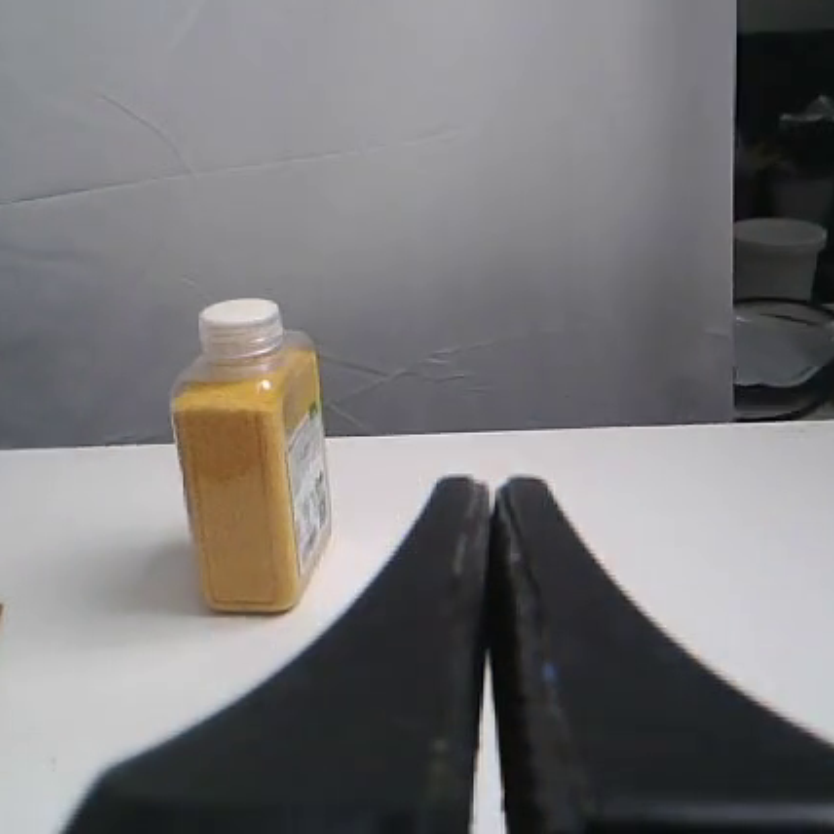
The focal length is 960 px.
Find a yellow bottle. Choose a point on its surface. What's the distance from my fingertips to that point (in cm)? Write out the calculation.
Where the fingertips would meet: at (490, 597), depth ≈ 12.0 cm
Yellow bottle: at (250, 464), depth ≈ 47.7 cm
Forward = object depth − fingertip depth = 47.7 − 12.0 = 35.7 cm
Right of the fingertips ≈ -11.4 cm
Down from the fingertips ≈ 3.4 cm
Distance = √(forward² + right² + down²) = √(35.7² + (-11.4)² + 3.4²) = 37.6 cm
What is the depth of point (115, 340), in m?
0.929
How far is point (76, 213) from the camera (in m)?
0.886
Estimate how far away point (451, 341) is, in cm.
92.8
